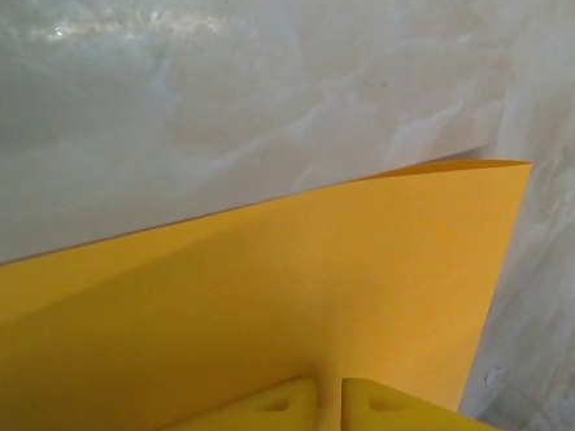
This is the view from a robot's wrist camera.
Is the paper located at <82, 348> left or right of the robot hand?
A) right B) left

B)

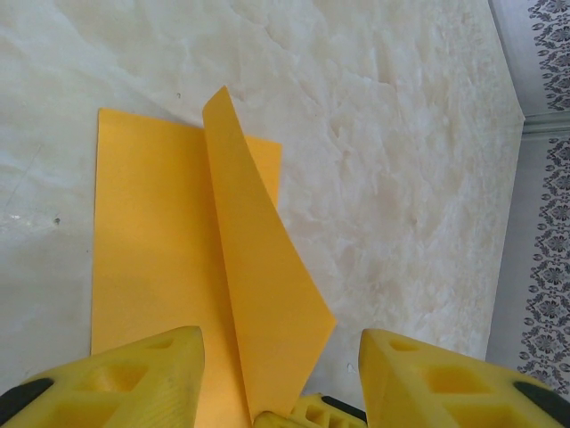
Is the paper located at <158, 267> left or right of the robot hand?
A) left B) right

A)

